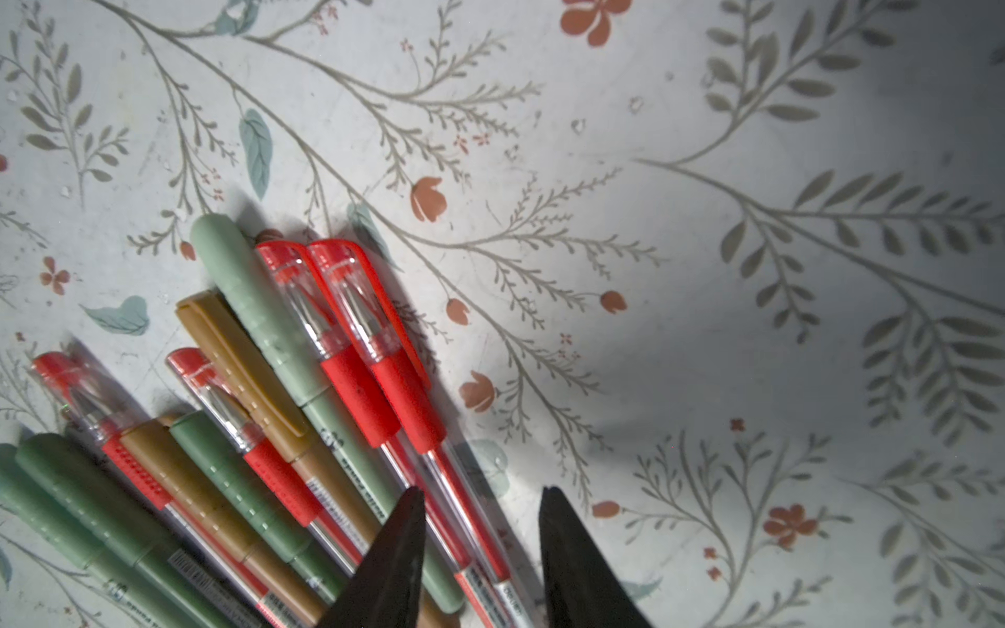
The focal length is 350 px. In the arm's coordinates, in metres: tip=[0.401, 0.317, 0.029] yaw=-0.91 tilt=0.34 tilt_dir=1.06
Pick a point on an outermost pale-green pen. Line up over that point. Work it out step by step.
Outermost pale-green pen: pixel (238, 273)
Where the gripper would land: (496, 469)
Offset right in the picture ≈ -0.074 m
Offset up in the picture ≈ 0.058 m
Picture right, in the arm's axes = (cos(yaw), sin(yaw)) = (cos(-0.91), sin(-0.91)) = (0.614, -0.790)
Picture up, in the arm's axes = (-sin(yaw), cos(yaw)) = (0.790, 0.614)
Move = offset right * picture right + offset up * picture up = -0.074 * (0.614, -0.790) + 0.058 * (0.790, 0.614) = (0.000, 0.094) m
Goal = tip + move = (0.401, 0.317) + (0.000, 0.094) = (0.401, 0.411) m
Distance to move = sqrt(0.000^2 + 0.094^2) = 0.094 m
Lined up already (within 0.02 m)? 0.094 >= 0.02, so no
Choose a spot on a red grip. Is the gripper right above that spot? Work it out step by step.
Red grip: pixel (274, 469)
Where the gripper would land: (496, 469)
Offset right in the picture ≈ -0.070 m
Offset up in the picture ≈ 0.000 m
Picture right, in the arm's axes = (cos(yaw), sin(yaw)) = (cos(-0.91), sin(-0.91)) = (0.614, -0.790)
Picture up, in the arm's axes = (-sin(yaw), cos(yaw)) = (0.790, 0.614)
Move = offset right * picture right + offset up * picture up = -0.070 * (0.614, -0.790) + 0.000 * (0.790, 0.614) = (-0.043, 0.055) m
Goal = tip + move = (0.401, 0.317) + (-0.043, 0.055) = (0.358, 0.372) m
Distance to move = sqrt((-0.043)^2 + 0.055^2) = 0.070 m
Lined up (within 0.02 m)? 0.070 >= 0.02, so no
